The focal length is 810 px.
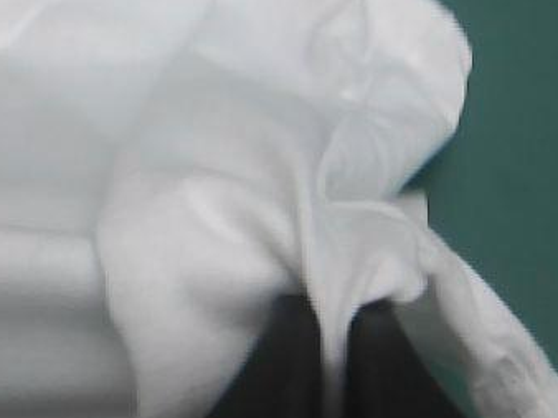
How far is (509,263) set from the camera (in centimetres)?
31.4

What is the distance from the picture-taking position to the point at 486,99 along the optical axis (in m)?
0.32

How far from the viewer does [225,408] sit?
0.09 metres

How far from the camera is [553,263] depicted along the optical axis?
1.024ft

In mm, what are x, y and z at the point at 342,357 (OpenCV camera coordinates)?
(8, 19, 106)

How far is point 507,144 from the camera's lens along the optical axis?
1.050 feet

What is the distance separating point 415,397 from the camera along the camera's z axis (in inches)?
3.59

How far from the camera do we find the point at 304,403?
3.59 inches

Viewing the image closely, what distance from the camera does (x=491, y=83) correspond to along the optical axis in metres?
0.32

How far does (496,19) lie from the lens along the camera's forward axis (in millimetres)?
327
